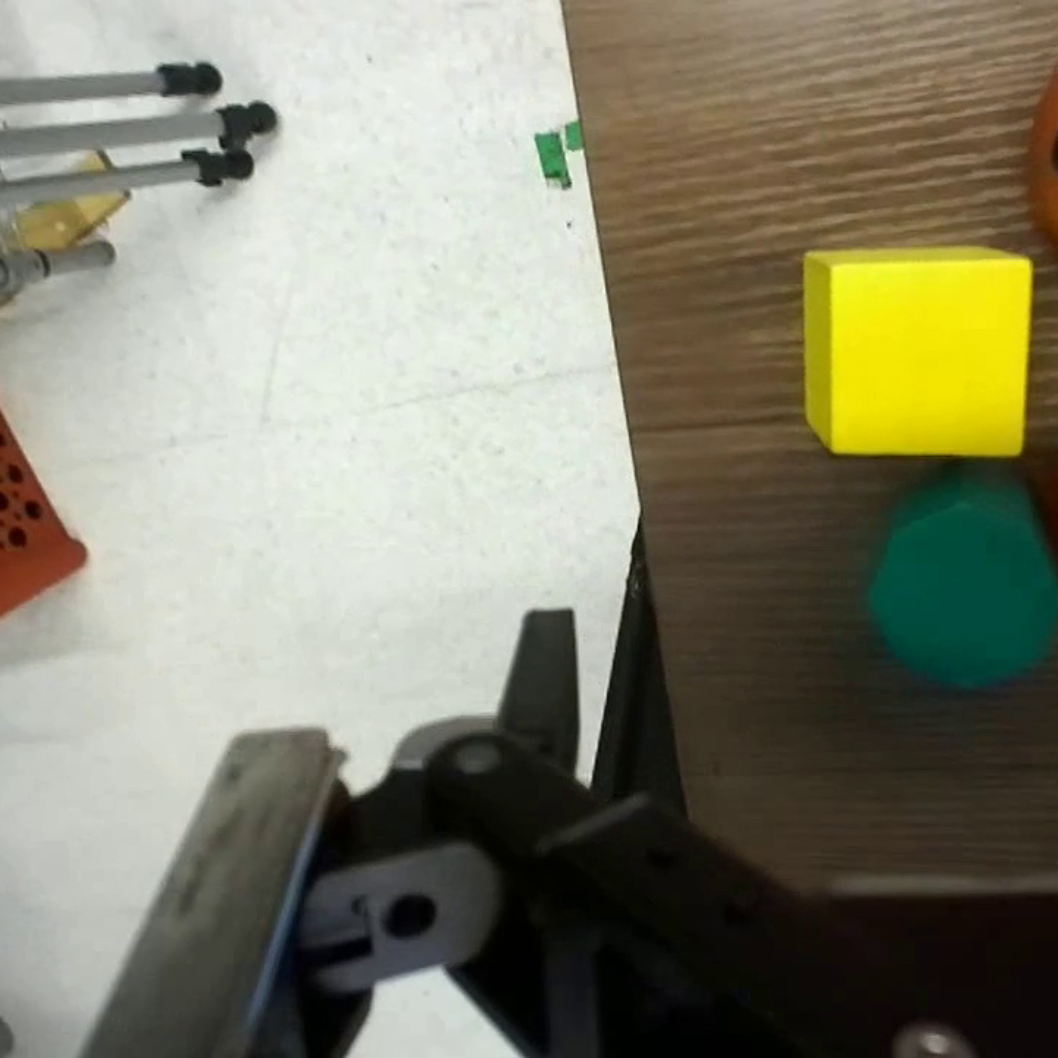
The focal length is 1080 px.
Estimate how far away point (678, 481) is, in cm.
27.0
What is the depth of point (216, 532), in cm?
115.8
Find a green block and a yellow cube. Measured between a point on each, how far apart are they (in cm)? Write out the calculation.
Green block: at (964, 582), depth ≈ 21.9 cm
Yellow cube: at (919, 313), depth ≈ 21.7 cm
Gap across the image ≈ 5.5 cm
Depth gap = 21.9 − 21.7 = 0.2 cm
Straight-line distance = √(gap across the image² + depth gap²) = √(5.5² + 0.2²) = 5.5 cm
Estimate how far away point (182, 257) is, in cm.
107.0
